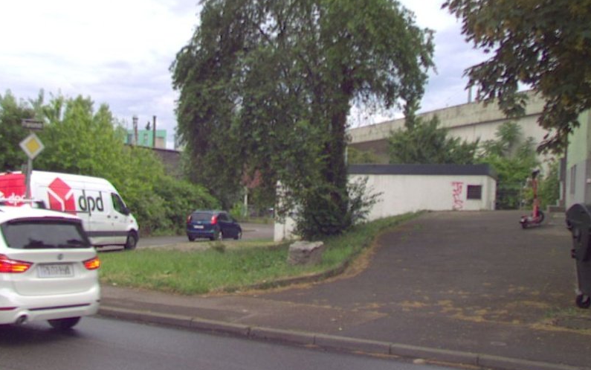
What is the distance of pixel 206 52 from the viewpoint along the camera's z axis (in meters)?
17.5

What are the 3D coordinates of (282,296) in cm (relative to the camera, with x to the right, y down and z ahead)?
(-23, 175, 1197)

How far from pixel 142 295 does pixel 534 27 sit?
5.21 m

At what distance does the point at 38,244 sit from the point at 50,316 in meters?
0.78

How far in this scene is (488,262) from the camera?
540 inches

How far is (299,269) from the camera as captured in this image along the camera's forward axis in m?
13.3

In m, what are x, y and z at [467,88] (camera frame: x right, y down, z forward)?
(1.90, -1.03, 8.54)

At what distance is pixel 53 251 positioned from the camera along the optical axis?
792 cm

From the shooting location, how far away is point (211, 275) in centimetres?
1358

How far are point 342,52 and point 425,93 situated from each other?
4.26 metres

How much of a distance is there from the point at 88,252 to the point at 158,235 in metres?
36.7

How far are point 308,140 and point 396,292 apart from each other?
4.33 m

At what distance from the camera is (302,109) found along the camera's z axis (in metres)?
16.0

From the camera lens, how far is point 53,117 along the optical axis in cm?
3706

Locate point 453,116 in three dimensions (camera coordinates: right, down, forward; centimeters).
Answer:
(1339, -567, 6540)

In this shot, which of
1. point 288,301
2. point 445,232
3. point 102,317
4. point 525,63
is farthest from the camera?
point 445,232

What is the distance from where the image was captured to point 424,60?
54.1 feet

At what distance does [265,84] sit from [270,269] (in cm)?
412

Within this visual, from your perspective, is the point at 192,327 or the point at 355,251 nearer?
the point at 192,327

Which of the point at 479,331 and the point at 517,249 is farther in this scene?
the point at 517,249

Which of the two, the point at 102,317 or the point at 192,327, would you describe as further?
the point at 192,327

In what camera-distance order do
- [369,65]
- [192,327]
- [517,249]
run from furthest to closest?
1. [369,65]
2. [517,249]
3. [192,327]

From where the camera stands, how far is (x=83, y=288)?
315 inches
